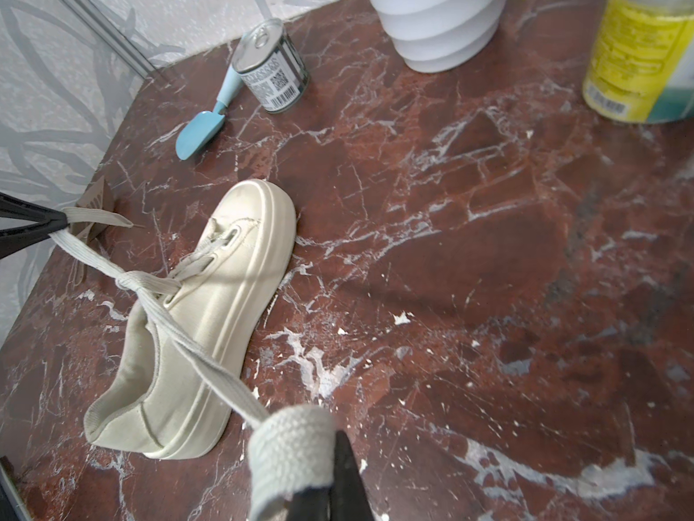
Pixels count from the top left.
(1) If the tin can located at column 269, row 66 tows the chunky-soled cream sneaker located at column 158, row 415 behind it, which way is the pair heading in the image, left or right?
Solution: right
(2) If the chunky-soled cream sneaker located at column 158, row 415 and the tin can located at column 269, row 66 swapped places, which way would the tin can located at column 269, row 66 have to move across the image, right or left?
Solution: left
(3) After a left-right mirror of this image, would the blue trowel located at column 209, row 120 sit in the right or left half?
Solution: right
